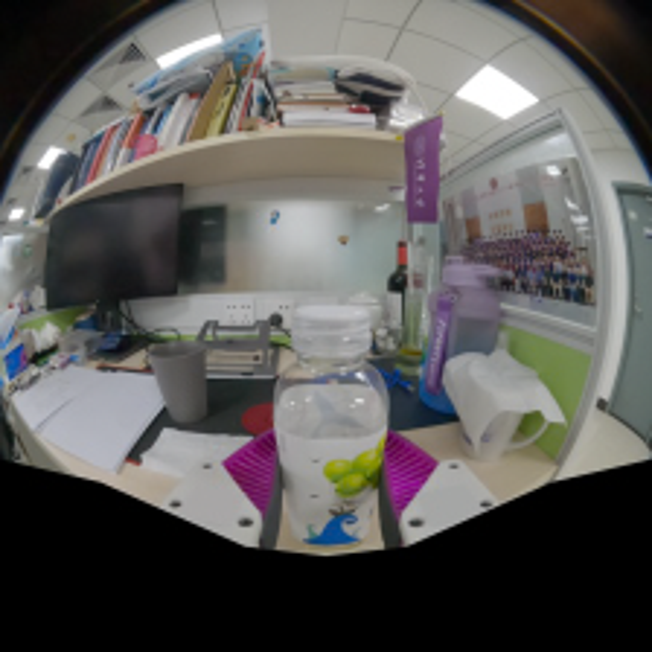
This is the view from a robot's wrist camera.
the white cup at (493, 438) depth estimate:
208 mm
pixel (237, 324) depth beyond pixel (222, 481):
595 mm
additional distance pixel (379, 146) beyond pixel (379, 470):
323 mm
